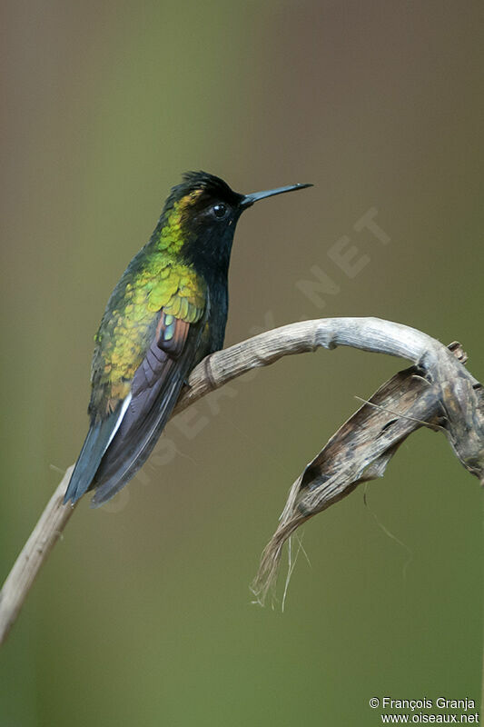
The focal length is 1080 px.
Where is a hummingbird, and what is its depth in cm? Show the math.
Pixel: (159, 330)
Opposite edges: (74, 502), (222, 180)
Size in the image = √((222 - 74)² + (502 - 180)²) = 354 px
Actual size ≈ 6.8 cm
Distance from the camera = focal length × actual size / size in the image = 1080 × 6.8 / 354 = 20.7 cm
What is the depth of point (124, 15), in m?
0.236
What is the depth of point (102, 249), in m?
0.239
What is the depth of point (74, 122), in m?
0.241
